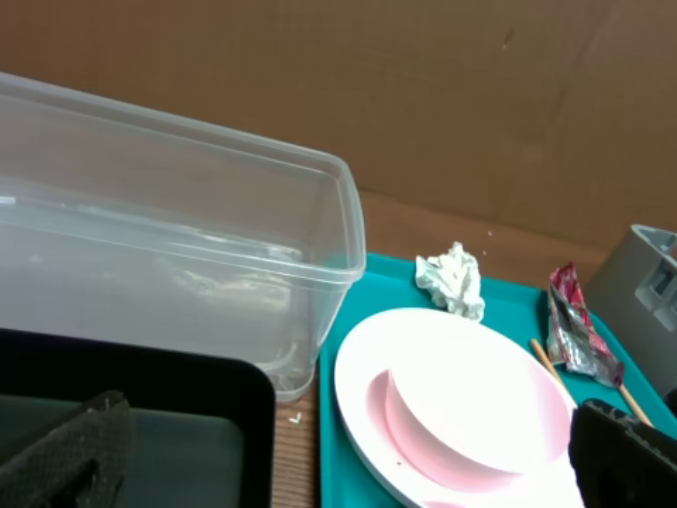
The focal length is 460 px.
I need to know: is the point at (224, 195) nearer the camera than the point at (179, 429) is? Reply YES or NO. NO
Is the point at (508, 253) or is the point at (360, 385) the farther one from the camera? Reply in plain English. The point at (508, 253), by depth.
What distance is the point at (569, 69) from the camera at? Reply in plain English. It's 55.0 centimeters away.
